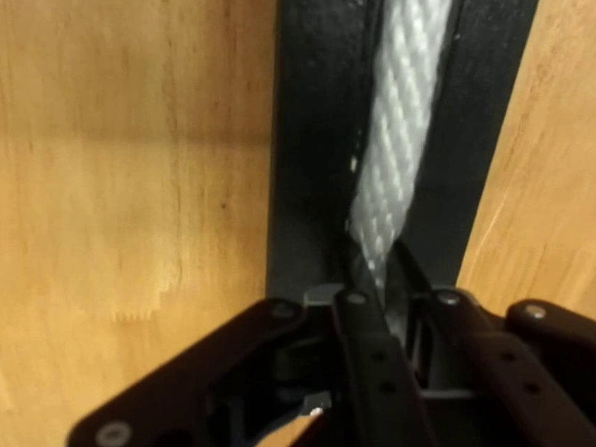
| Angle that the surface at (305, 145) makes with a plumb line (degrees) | 77 deg |
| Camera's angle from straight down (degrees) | 34 deg |
